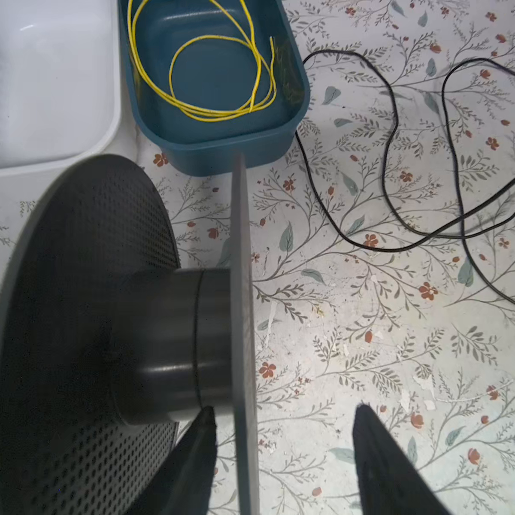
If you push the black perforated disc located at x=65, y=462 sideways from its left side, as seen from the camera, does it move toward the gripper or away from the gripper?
toward the gripper
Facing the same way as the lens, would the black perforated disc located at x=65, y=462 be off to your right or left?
left
